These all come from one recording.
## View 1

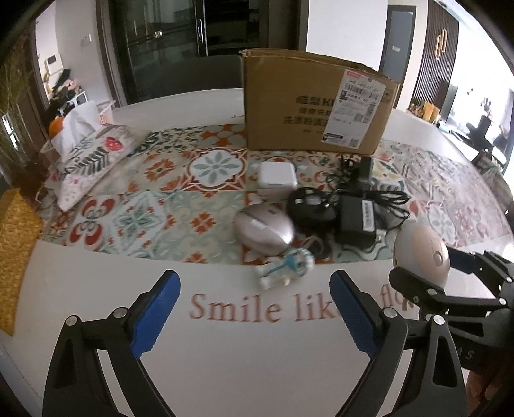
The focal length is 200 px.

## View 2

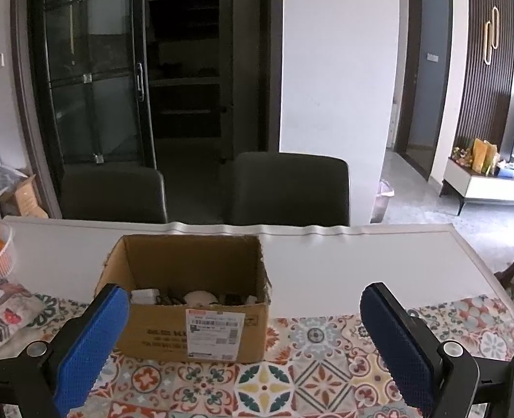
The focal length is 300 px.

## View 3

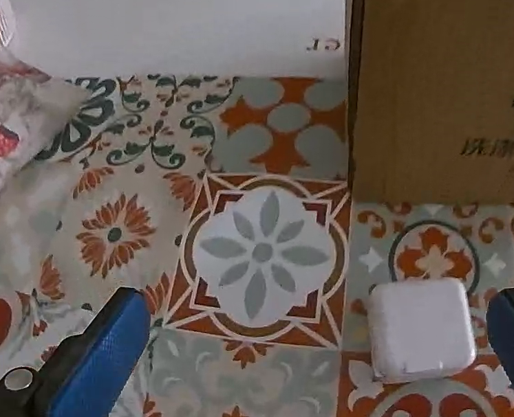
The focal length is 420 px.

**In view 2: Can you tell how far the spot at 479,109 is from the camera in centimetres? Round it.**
213 centimeters, roughly.

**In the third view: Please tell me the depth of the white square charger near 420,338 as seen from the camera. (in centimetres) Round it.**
That's 17 centimeters.

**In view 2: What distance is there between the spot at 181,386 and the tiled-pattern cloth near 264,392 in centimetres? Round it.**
Around 13 centimeters, point to point.

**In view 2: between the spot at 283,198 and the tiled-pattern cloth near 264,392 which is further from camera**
It would be the spot at 283,198.

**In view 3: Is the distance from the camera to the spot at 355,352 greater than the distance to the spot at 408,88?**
Yes

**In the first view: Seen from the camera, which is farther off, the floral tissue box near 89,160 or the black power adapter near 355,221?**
The floral tissue box is further.

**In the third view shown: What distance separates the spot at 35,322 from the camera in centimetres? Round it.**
Close to 23 centimeters.

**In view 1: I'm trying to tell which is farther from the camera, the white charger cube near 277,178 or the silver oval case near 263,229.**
The white charger cube, it's more distant.

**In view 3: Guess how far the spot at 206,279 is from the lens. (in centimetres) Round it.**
It's about 23 centimeters away.

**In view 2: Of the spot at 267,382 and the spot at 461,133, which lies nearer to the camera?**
The spot at 267,382.

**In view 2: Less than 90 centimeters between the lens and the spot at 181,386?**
Yes

